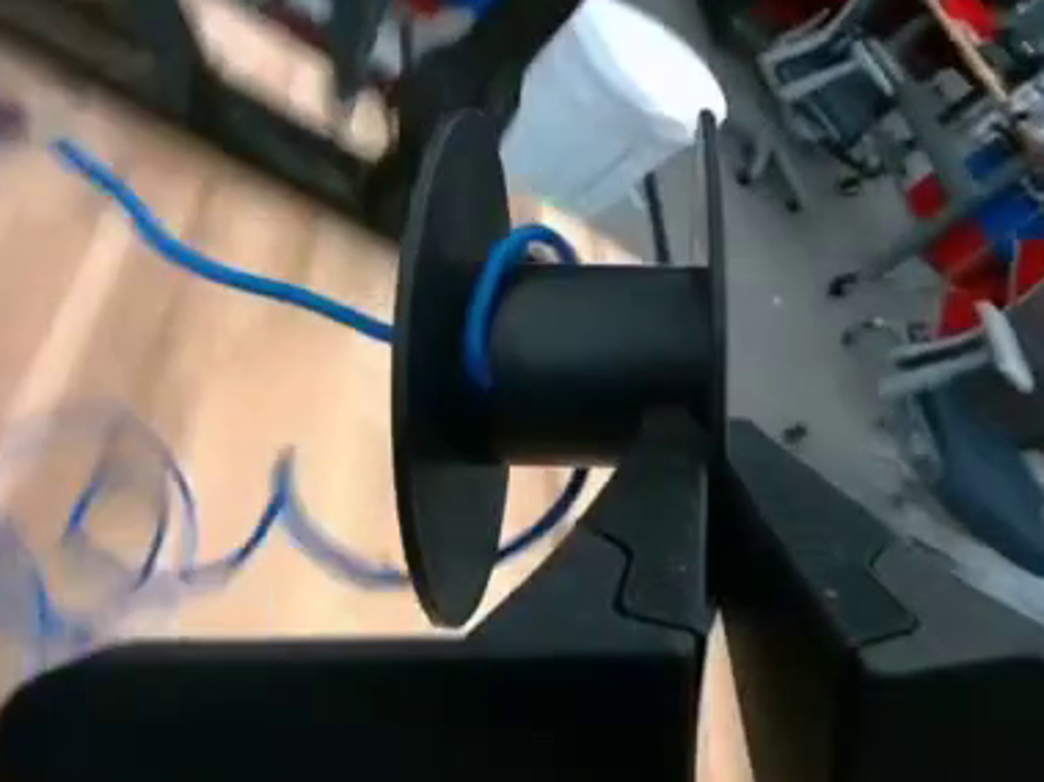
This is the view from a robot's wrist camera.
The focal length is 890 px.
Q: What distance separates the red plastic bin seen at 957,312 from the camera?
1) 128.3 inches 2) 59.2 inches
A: 1
